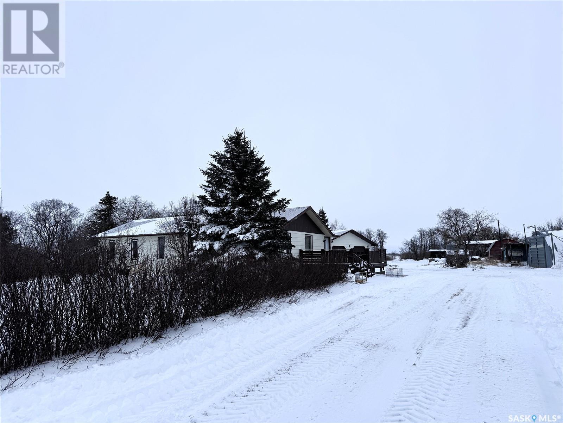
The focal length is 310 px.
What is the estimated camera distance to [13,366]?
4434mm

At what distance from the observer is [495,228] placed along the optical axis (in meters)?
74.8

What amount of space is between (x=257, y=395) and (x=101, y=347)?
3090 mm

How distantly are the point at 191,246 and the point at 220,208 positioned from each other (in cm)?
267

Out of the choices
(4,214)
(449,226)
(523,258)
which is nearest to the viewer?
(4,214)

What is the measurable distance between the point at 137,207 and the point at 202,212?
2079 inches

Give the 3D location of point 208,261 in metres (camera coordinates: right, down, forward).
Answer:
(-2.07, 1.40, 8.80)

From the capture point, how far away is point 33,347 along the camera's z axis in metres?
4.64

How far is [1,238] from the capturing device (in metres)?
6.96

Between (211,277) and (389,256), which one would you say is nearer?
(211,277)

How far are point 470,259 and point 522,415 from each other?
42170 mm

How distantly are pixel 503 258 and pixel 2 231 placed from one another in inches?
2128

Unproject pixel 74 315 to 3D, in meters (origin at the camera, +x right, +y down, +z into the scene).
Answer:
(-3.36, 1.69, 5.07)

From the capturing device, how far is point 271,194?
1723cm

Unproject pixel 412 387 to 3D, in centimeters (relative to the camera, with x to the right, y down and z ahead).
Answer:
(175, 235, 417)

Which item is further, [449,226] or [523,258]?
[449,226]

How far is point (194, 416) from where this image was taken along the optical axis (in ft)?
11.8

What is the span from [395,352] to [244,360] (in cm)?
266

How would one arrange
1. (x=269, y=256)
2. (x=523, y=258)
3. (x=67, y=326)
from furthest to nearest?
1. (x=523, y=258)
2. (x=269, y=256)
3. (x=67, y=326)

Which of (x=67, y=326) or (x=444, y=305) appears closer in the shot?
(x=67, y=326)

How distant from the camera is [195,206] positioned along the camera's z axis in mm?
24688

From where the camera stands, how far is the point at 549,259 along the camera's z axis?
89.5ft

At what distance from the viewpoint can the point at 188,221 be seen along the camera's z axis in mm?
19375
